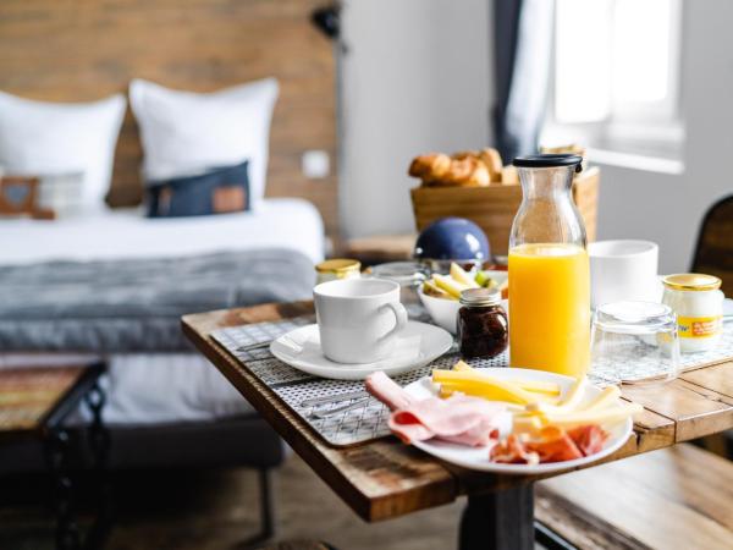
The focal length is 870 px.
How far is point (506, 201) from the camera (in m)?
1.496
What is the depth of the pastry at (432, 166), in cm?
155.3
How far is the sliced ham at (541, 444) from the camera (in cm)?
74.4
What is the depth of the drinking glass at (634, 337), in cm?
97.5
